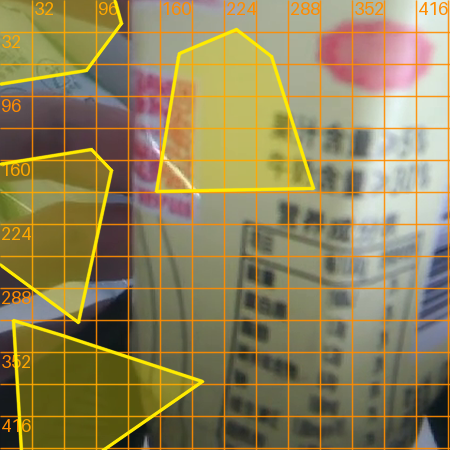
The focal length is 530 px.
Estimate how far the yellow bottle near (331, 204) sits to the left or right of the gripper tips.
Best guess: 5 millimeters to the right.
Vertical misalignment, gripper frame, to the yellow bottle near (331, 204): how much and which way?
Shift 46 millimeters up to line up.
